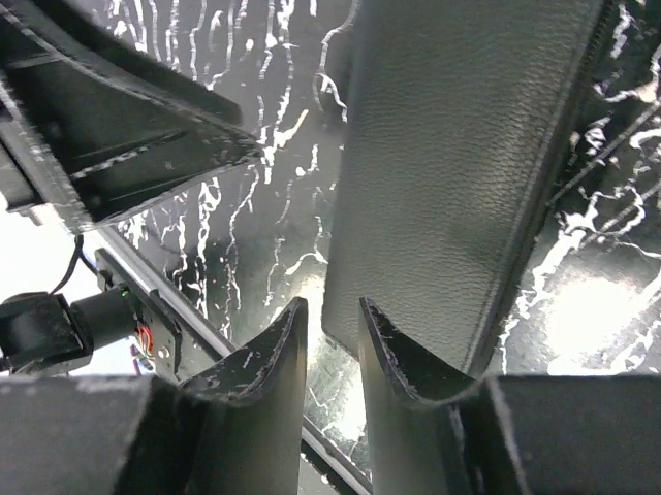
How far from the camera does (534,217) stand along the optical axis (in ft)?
0.524

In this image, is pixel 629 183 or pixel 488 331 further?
pixel 488 331

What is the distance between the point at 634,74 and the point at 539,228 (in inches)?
2.61

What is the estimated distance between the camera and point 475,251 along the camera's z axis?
0.554 feet

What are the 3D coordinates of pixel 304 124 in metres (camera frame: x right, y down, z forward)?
(-0.019, -0.080, 0.253)

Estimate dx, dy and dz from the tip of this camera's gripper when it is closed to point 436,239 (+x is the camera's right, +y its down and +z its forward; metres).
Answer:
(0.047, -0.025, 0.031)

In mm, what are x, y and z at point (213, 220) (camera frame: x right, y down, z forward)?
(-105, -27, 349)

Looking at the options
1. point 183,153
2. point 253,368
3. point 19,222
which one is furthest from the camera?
point 19,222

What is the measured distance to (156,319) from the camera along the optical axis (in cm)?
46.4

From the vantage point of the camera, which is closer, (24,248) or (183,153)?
(183,153)

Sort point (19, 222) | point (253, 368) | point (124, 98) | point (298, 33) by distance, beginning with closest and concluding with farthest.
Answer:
point (253, 368) < point (124, 98) < point (298, 33) < point (19, 222)

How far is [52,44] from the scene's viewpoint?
129 millimetres

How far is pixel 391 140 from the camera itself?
0.185 m

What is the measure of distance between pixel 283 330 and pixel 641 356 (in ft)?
0.511

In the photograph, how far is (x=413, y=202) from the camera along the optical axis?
184mm

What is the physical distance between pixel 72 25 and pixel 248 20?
4.59 inches

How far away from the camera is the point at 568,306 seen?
180 mm

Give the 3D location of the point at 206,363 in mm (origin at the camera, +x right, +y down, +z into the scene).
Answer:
(-137, 119, 430)

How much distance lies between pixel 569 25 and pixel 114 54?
0.186 m

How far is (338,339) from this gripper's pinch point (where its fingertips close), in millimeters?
104

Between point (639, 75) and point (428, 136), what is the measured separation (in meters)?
0.077

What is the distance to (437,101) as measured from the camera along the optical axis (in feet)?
0.540

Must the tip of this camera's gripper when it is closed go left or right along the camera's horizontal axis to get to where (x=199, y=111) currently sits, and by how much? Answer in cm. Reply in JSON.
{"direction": "left", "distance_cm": 5.5}

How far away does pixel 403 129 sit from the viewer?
179mm

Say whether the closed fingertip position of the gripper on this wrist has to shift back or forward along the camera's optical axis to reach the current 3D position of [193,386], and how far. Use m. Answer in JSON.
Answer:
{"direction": "back", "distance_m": 0.076}

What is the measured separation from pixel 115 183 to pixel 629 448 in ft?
0.598

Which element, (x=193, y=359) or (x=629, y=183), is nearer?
(x=629, y=183)
